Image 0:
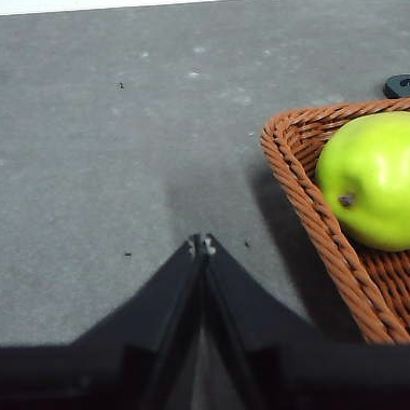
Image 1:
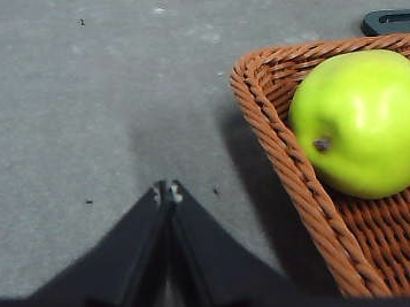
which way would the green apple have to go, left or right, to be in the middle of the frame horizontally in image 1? Left
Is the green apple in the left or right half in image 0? Right
